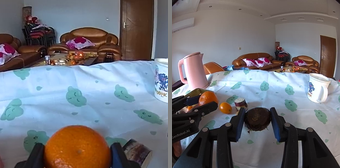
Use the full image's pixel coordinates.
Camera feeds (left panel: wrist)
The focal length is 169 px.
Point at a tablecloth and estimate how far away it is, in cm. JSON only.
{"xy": [55, 103], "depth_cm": 36.7}
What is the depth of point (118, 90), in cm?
42.0
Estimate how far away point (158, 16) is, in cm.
338.3
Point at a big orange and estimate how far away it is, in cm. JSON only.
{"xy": [77, 161], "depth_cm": 9.8}
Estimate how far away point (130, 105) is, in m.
0.36
